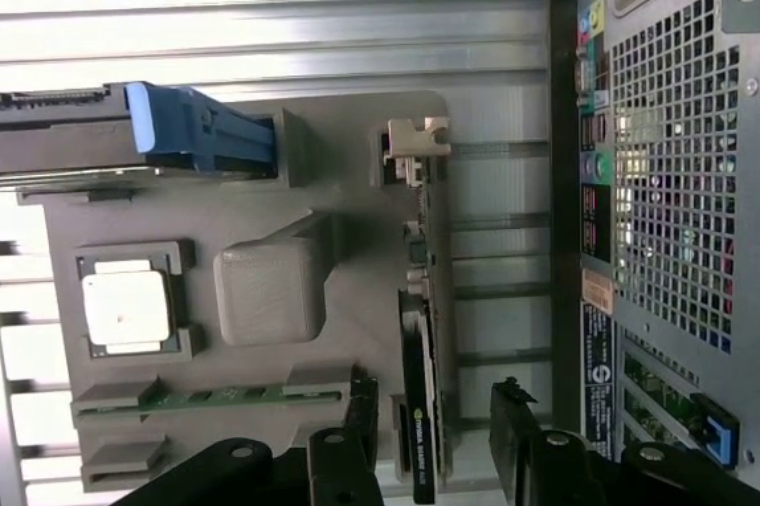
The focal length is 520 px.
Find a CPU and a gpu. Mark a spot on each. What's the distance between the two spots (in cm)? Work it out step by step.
CPU: at (125, 307), depth ≈ 26.9 cm
Gpu: at (420, 360), depth ≈ 21.7 cm
Difference across the image ≈ 15.3 cm
Depth difference = 26.9 - 21.7 = 5.2 cm
Distance = √(difference across the image² + depth difference²) = √(15.3² + 5.2²) = 16.2 cm
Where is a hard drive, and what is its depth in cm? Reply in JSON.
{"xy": [203, 131], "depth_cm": 15.1}
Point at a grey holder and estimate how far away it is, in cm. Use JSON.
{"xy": [335, 137], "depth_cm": 28.2}
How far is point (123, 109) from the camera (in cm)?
13.1
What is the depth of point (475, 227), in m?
0.295
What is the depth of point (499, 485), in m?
0.313
